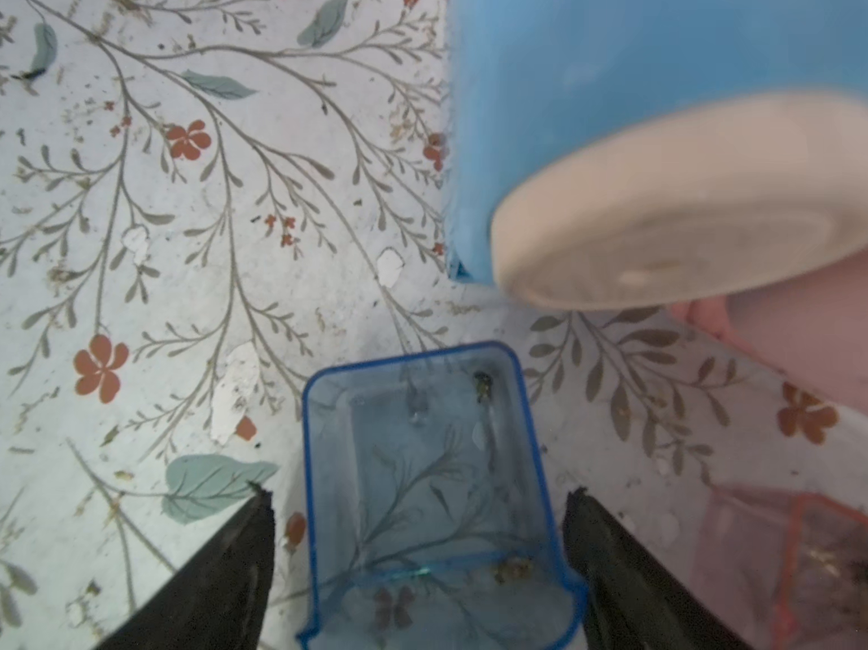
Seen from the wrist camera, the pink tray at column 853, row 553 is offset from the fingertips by eleven centimetres right.
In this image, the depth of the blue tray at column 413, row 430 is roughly eleven centimetres.
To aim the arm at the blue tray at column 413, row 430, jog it zero centimetres left and one centimetre up.
